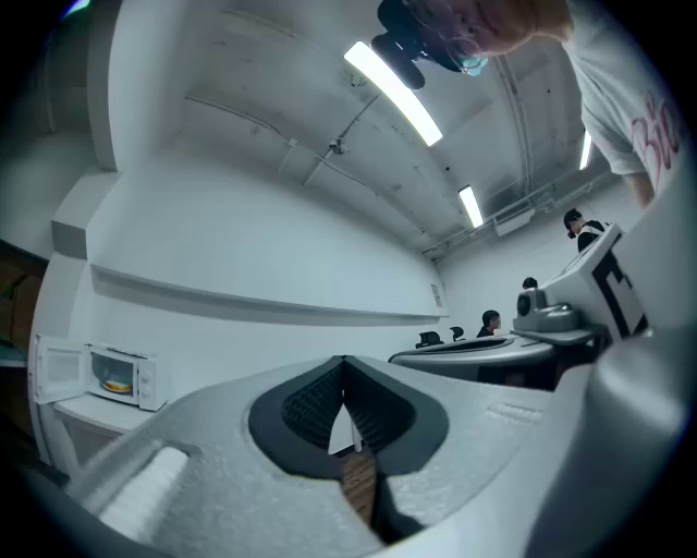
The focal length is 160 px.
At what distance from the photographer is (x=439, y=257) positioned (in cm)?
425.3

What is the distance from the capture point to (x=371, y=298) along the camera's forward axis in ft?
6.493

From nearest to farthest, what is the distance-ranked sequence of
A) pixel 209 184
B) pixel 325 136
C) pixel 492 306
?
pixel 209 184
pixel 325 136
pixel 492 306

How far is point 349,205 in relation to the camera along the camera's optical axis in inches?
96.38

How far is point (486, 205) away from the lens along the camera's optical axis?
2850 mm

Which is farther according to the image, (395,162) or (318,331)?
(395,162)

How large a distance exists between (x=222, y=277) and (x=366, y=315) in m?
1.581

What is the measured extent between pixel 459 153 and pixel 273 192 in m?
2.717

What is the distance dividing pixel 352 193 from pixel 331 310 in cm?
170.0

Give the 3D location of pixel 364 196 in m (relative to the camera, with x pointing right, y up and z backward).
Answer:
(0.248, 1.207, -2.333)

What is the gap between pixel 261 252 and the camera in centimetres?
127.0

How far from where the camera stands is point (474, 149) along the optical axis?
1.811 metres

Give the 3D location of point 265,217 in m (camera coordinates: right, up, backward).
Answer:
(-0.774, 0.557, -1.403)

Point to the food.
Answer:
(112,385)

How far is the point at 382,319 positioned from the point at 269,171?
2.360 metres

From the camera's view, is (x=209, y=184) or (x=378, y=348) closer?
(x=209, y=184)

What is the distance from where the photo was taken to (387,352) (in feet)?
6.599

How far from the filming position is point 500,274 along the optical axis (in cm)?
300.9
